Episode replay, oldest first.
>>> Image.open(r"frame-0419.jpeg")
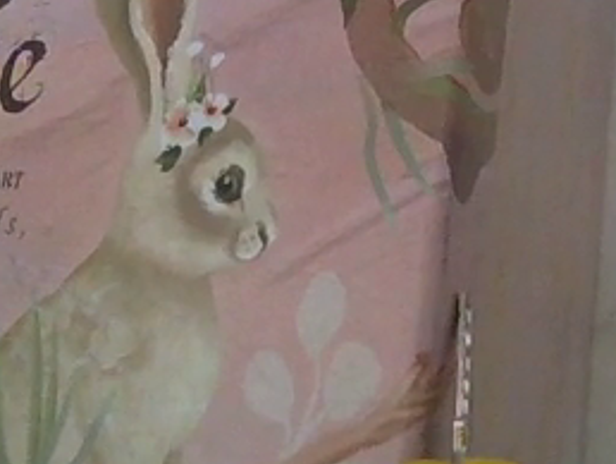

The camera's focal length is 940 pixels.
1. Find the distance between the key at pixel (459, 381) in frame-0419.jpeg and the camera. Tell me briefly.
About 10.4 centimetres from the camera.
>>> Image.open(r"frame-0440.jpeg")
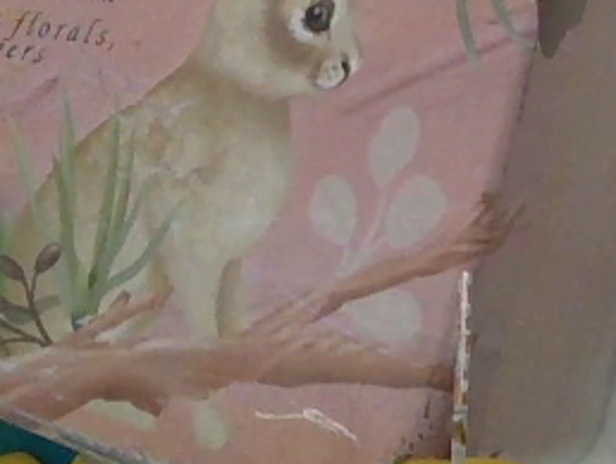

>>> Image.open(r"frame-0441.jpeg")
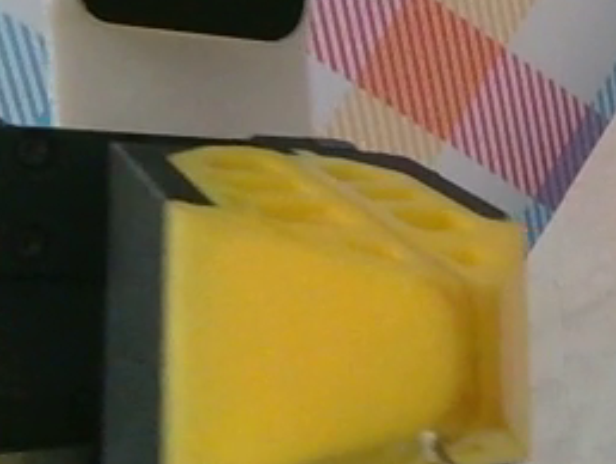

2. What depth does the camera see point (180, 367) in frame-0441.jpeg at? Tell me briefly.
Estimated at 10.9 centimetres.
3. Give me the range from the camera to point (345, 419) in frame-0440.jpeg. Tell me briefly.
Depth: 10.3 centimetres.
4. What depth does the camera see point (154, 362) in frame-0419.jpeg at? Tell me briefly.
Approximately 11.7 centimetres.
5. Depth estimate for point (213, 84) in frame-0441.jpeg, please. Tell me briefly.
Close to 17.4 centimetres.
